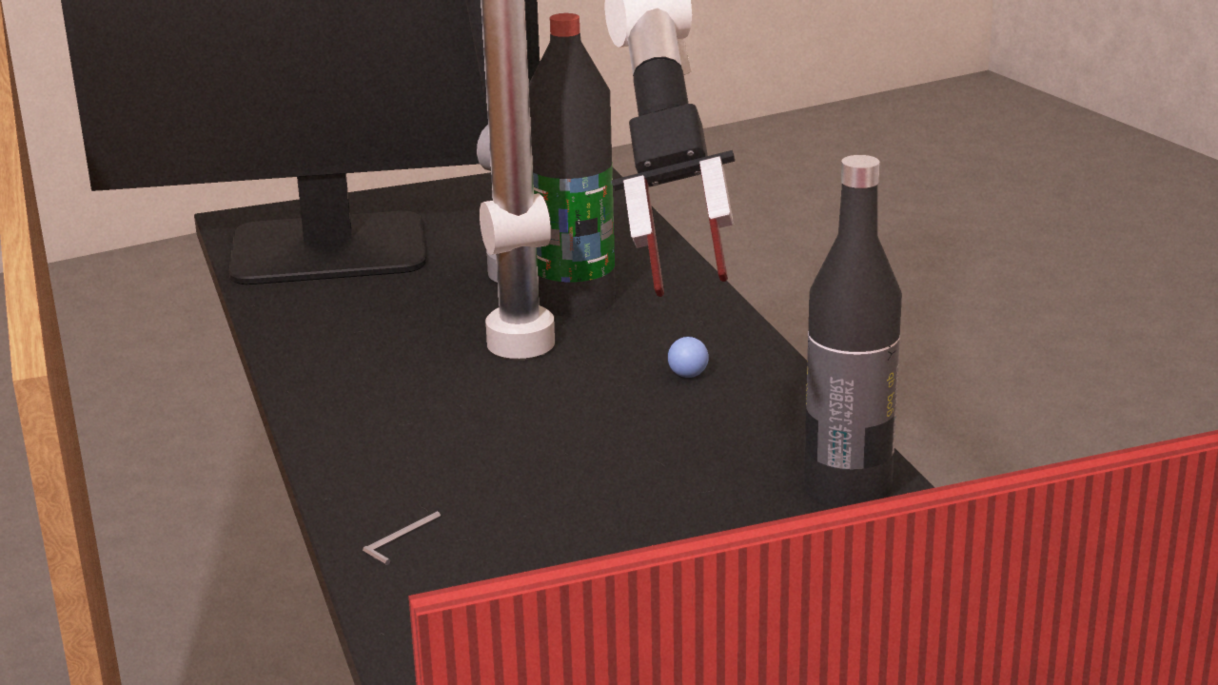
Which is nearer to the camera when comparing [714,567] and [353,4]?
[714,567]

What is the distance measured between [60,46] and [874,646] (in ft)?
11.98

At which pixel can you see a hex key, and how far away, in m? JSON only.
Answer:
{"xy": [396, 536], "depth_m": 1.498}

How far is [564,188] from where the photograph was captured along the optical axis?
182.7 centimetres

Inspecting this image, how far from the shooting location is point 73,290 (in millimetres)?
4317

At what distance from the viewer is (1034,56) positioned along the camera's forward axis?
18.056 ft

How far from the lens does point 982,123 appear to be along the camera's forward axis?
5254 millimetres

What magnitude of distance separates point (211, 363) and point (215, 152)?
200.6cm

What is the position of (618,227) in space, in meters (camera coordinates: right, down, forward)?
(0.011, -0.135, 2.110)

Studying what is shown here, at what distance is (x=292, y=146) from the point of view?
200.6 centimetres

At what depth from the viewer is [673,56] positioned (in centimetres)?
143.1

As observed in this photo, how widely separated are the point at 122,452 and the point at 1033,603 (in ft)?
9.13

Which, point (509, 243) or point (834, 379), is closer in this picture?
point (834, 379)

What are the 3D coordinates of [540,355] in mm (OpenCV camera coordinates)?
(-69, 13, 1803)

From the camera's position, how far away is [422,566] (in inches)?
57.56

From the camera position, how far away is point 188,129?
1.98 meters

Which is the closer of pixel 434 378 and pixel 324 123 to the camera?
pixel 434 378

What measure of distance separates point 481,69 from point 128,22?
392 millimetres
